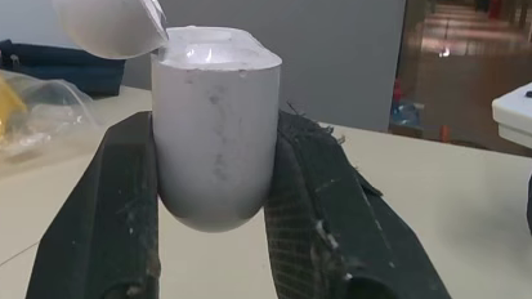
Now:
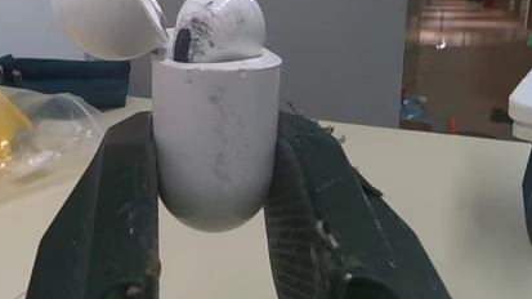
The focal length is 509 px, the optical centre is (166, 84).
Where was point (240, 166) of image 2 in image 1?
moved
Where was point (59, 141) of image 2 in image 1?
[51, 124]
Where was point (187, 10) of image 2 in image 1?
moved
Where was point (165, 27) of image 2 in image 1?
on the gripper
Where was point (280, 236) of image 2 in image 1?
on the gripper
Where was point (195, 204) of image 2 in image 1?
on the gripper
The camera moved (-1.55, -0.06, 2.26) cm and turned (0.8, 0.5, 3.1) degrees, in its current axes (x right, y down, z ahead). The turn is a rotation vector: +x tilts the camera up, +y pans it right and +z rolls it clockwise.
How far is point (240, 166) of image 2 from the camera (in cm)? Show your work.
Match in image 1: it moved, so can't triangulate
Depth: about 7.8 cm
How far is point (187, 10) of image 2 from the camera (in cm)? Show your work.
Match in image 1: it moved, so can't triangulate
Depth: about 8.1 cm
